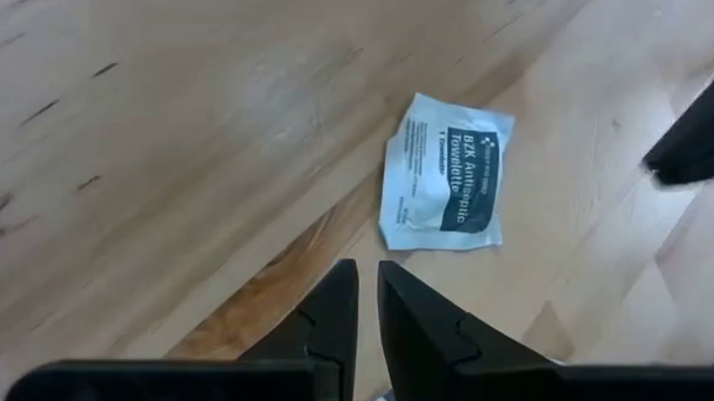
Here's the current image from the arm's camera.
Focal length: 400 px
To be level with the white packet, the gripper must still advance 0.041 m.
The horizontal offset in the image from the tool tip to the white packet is 0.031 m to the right.
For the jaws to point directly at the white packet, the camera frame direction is up.
